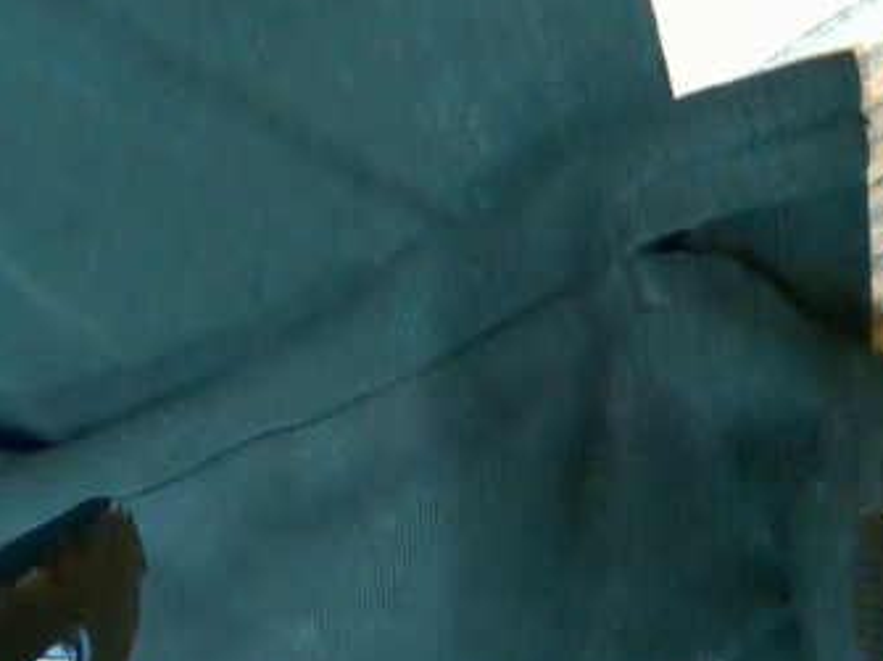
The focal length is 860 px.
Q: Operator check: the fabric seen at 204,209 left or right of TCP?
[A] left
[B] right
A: [A]
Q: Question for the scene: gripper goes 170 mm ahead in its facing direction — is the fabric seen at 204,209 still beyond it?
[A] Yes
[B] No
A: [B]
